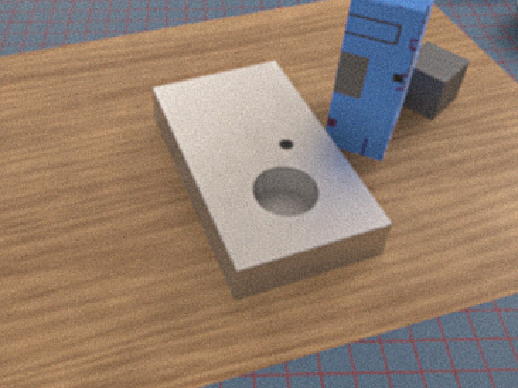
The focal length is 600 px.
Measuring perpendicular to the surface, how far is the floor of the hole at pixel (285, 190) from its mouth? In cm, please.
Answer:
2
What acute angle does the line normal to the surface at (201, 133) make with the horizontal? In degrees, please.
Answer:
90
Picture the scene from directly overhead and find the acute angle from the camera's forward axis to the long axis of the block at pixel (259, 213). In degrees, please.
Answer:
27
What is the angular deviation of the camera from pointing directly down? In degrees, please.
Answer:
41
